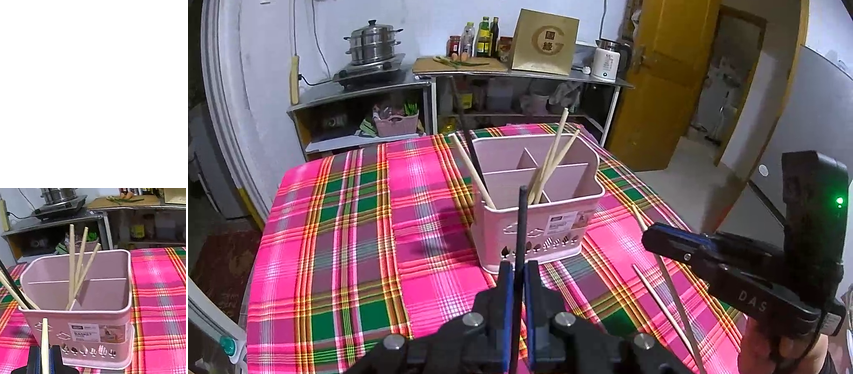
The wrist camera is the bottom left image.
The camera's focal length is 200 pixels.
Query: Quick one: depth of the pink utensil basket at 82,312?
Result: approximately 0.221 metres
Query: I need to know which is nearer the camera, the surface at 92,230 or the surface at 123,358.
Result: the surface at 123,358
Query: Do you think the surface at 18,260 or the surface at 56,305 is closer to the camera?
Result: the surface at 56,305
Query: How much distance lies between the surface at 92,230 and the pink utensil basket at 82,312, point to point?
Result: approximately 1.083 metres
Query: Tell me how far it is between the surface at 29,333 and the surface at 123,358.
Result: approximately 0.192 metres
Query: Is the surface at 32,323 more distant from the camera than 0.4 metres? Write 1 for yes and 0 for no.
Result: 0
